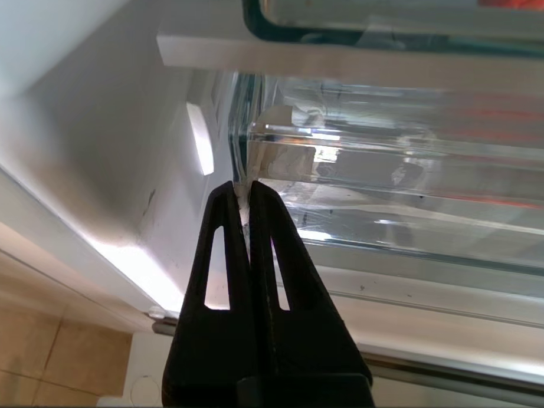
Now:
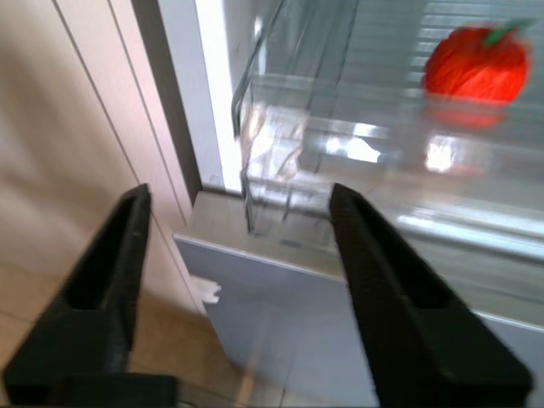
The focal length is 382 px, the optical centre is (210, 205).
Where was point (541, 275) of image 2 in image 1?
out of view
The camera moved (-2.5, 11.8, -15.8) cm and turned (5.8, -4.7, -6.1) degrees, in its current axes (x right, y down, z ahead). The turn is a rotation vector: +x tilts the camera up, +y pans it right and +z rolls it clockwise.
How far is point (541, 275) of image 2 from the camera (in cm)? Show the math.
Match in image 1: out of view, so can't triangulate
Depth by eye ≈ 33.3 cm
